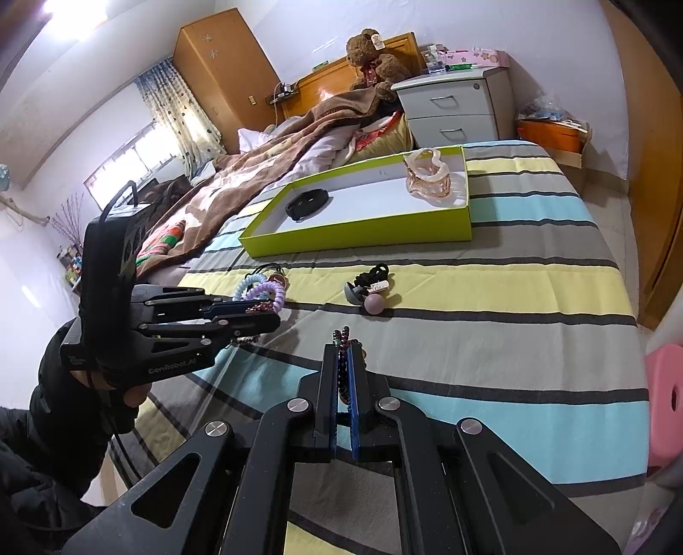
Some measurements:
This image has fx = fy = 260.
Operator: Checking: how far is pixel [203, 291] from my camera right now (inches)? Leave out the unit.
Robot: 8.5
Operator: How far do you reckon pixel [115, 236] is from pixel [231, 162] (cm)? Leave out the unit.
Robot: 209.4
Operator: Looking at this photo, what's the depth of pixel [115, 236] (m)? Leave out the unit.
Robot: 0.098
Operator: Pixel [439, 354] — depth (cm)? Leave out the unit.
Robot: 15.1
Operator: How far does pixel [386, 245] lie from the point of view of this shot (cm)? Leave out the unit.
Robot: 24.5
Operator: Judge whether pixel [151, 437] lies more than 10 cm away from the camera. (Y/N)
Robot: Y
